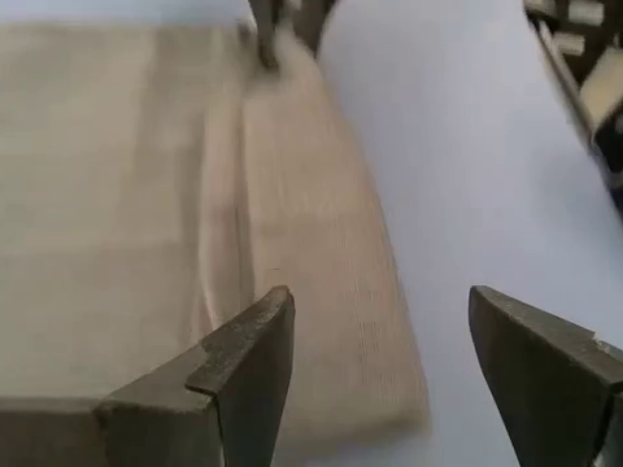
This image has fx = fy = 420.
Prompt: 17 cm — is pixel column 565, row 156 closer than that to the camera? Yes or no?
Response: No

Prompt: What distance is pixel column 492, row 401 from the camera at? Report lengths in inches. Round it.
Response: About 6 in

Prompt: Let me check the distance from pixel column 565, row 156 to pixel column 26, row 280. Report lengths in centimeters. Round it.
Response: About 28 cm

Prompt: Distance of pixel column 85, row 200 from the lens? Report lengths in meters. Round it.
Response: About 0.19 m

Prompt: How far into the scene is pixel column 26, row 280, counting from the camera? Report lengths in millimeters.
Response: About 163 mm

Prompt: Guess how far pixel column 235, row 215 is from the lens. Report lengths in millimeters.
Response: About 185 mm

